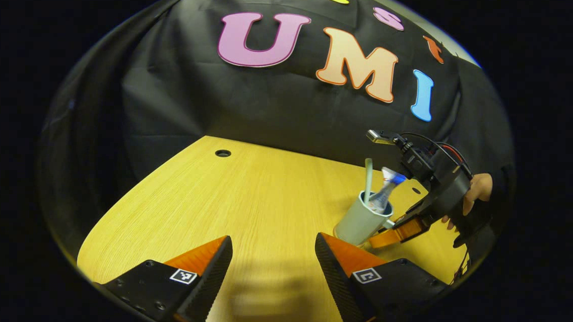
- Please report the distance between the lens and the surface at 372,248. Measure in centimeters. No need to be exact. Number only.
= 25
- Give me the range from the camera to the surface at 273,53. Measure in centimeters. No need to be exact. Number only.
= 42
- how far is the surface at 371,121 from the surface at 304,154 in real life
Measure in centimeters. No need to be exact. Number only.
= 31
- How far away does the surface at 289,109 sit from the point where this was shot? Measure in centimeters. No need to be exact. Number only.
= 54
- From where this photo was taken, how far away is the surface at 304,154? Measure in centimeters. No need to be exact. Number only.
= 63
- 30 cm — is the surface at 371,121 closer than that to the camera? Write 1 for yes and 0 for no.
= 0
